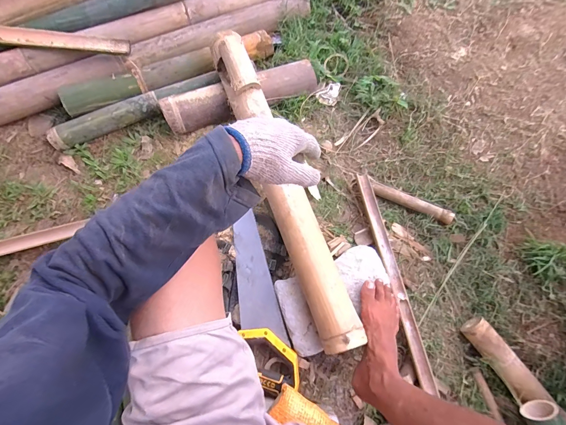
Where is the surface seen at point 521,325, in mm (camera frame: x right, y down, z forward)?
(585, 275, 725)

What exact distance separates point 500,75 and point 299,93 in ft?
1.894

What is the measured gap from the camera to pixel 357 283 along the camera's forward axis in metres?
0.688

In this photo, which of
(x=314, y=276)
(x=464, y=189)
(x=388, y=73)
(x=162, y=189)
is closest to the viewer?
(x=162, y=189)

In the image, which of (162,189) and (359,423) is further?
(359,423)

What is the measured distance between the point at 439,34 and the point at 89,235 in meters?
1.062

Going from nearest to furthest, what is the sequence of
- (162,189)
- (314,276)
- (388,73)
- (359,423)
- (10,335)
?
(10,335) → (162,189) → (314,276) → (359,423) → (388,73)

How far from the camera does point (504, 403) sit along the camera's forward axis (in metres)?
0.682

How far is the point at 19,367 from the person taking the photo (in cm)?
20.6

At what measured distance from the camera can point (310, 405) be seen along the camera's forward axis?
21.98 inches

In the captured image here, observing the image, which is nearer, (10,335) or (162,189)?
(10,335)

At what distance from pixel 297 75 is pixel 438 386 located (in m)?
0.878

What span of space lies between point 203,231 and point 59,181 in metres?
0.718

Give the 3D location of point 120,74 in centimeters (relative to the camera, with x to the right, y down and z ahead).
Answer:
(-45.4, -38.6, 83.1)

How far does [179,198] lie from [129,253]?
76 mm

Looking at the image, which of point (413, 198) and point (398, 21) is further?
point (398, 21)

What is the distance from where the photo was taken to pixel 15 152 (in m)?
0.835

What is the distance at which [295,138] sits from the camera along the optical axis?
36.6cm

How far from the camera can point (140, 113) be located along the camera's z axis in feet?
2.771

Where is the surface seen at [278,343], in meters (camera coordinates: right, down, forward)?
(-0.010, 0.296, 0.673)

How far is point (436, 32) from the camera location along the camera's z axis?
901 millimetres

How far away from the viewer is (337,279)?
2.032 ft

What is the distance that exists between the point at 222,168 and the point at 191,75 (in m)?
0.698
